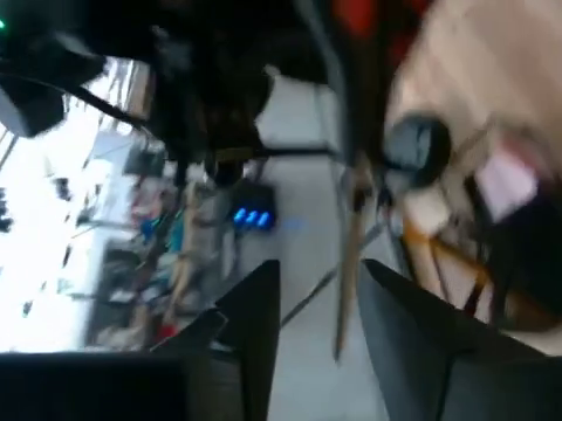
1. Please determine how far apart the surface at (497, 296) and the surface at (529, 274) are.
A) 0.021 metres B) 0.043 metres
B)
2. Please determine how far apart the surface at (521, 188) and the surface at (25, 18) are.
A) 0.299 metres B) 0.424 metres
B)
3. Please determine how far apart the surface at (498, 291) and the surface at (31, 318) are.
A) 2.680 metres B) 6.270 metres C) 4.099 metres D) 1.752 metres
C)
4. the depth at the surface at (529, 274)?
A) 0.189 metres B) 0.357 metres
B)
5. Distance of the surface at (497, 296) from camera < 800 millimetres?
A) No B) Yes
B)
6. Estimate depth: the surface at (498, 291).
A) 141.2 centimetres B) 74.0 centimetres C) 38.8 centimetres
C)
